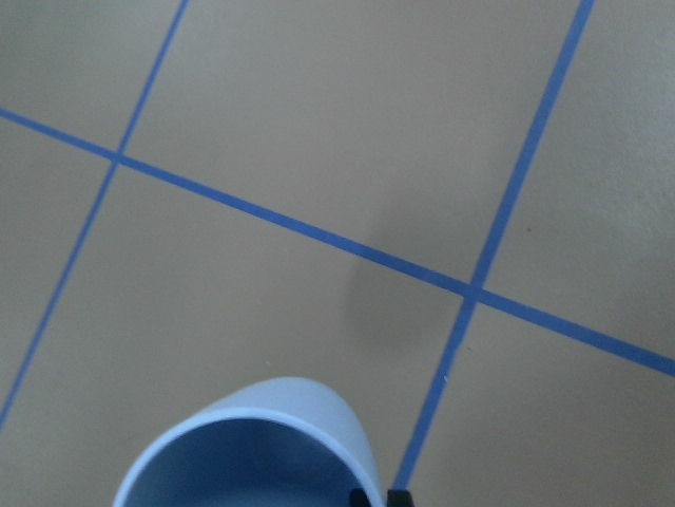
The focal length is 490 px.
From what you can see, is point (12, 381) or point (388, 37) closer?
point (388, 37)

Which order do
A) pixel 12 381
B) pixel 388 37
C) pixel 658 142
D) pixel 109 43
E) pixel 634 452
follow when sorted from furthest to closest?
pixel 109 43, pixel 12 381, pixel 388 37, pixel 658 142, pixel 634 452

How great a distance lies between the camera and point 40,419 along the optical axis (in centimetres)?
46.0

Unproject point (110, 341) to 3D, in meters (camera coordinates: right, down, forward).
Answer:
(-0.208, 0.082, 0.444)

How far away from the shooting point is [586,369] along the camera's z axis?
34.1 cm

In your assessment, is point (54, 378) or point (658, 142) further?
point (54, 378)

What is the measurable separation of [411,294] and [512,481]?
151mm

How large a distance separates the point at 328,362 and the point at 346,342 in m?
0.022

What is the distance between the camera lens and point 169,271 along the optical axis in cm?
43.6

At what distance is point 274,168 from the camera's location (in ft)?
1.457

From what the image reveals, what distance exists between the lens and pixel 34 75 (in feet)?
1.886

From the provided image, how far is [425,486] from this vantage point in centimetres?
36.4

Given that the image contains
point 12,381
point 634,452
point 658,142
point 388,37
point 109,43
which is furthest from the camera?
point 109,43

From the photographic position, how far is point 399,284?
0.399 m

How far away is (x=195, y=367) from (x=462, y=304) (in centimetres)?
23.0

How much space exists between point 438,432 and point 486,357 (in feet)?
0.224

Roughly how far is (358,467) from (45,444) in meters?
0.428

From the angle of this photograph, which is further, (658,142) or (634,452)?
(658,142)

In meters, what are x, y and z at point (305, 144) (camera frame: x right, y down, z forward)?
(-0.029, -0.098, 0.443)

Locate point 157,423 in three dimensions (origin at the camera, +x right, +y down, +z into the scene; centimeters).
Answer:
(-15.6, 14.8, 42.1)

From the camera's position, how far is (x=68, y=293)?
0.474m

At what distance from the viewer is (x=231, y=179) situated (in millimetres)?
451

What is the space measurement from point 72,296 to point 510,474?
0.414 meters
